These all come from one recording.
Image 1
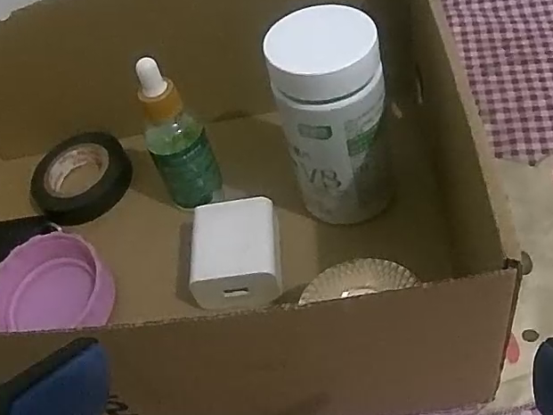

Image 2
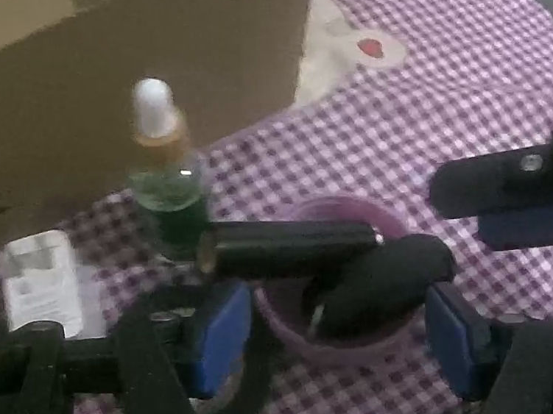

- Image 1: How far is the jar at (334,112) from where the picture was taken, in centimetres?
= 28.4
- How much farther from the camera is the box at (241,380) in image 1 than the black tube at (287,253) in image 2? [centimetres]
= 3.8
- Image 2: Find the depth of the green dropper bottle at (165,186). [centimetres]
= 18.7
